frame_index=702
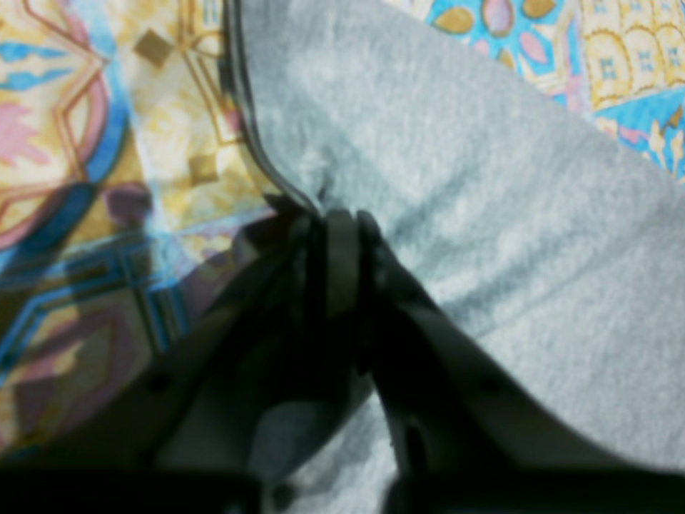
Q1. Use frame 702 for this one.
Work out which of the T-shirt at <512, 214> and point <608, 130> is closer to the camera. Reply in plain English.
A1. Depth-wise, of the T-shirt at <512, 214> and point <608, 130>, the nearer is the T-shirt at <512, 214>.

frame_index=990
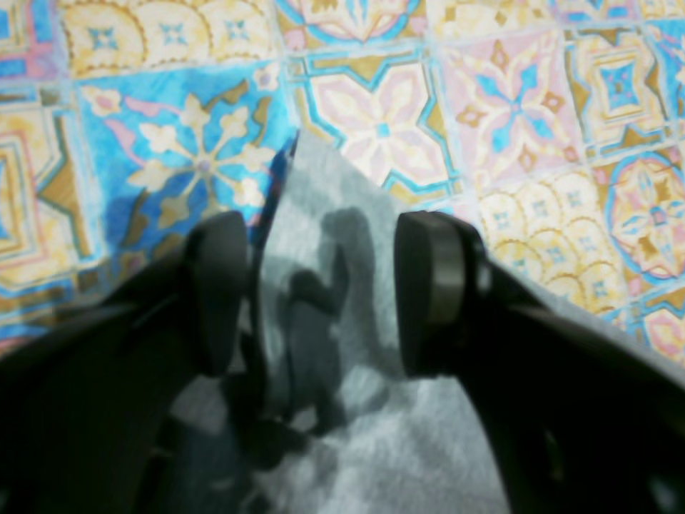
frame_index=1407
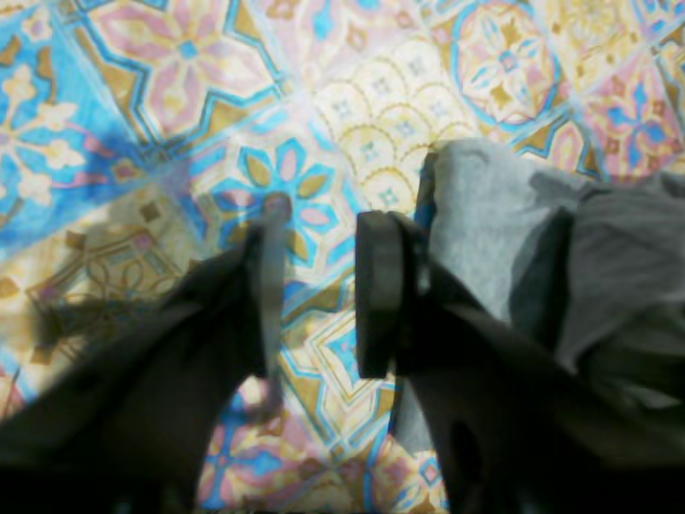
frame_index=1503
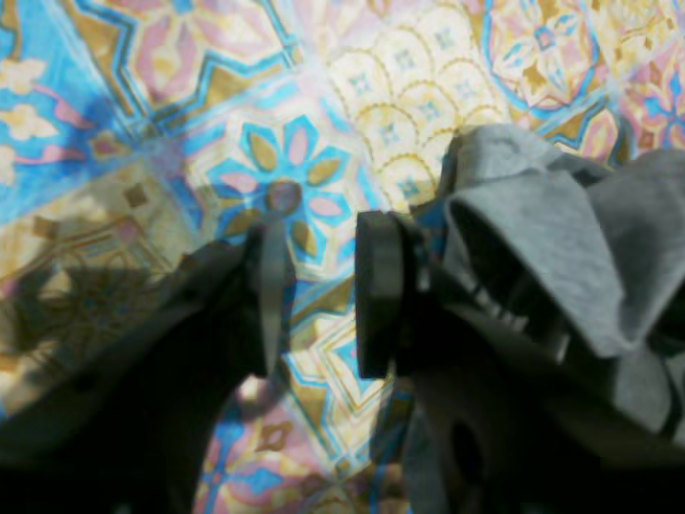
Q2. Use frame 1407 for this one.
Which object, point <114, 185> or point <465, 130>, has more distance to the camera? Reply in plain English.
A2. Given point <114, 185> and point <465, 130>, the farther one from the lens is point <465, 130>.

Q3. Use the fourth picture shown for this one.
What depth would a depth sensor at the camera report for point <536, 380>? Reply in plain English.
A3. Point <536, 380> lies at roughly 6.1 cm from the camera.

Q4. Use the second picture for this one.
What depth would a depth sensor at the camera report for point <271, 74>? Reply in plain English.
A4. As far as I can tell, point <271, 74> is 18.4 cm from the camera.

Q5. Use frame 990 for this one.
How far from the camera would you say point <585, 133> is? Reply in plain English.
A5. Point <585, 133> has a depth from the camera of 24.6 cm.

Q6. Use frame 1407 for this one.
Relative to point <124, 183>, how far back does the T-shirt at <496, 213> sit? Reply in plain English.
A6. The offset in depth of the T-shirt at <496, 213> relative to point <124, 183> is 5.8 cm.

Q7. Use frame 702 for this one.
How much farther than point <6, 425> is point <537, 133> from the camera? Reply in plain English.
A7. Point <537, 133> is farther from the camera than point <6, 425> by 7.1 cm.

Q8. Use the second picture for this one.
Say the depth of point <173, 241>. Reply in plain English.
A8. In camera coordinates, point <173, 241> has a depth of 16.1 cm.

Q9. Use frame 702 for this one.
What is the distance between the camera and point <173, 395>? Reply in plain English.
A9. Measured from the camera, point <173, 395> is 6.0 cm away.

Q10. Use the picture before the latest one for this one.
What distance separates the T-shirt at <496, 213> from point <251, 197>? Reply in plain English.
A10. From the T-shirt at <496, 213> to point <251, 197> it is 14.5 cm.

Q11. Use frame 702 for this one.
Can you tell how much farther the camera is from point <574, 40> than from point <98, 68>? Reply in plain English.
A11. The extra depth of point <574, 40> over point <98, 68> is 7.5 cm.

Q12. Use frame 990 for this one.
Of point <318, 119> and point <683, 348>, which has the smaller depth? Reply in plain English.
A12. For point <318, 119> versus point <683, 348>, closer to the camera is point <318, 119>.

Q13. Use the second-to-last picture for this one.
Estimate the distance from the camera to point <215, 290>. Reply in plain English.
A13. Point <215, 290> appears at a camera distance of 8.6 cm.

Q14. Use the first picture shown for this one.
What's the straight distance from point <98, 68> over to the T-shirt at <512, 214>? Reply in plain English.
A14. The 3D distance between point <98, 68> and the T-shirt at <512, 214> comes to 14.2 cm.

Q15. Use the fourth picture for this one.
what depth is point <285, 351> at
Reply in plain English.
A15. The estimated depth of point <285, 351> from the camera is 18.0 cm.

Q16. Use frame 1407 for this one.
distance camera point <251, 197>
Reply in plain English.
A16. Along the camera's viewing axis, point <251, 197> is 19.8 cm out.

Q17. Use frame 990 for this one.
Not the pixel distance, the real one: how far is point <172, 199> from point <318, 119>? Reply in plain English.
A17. From point <172, 199> to point <318, 119> it is 7.9 cm.

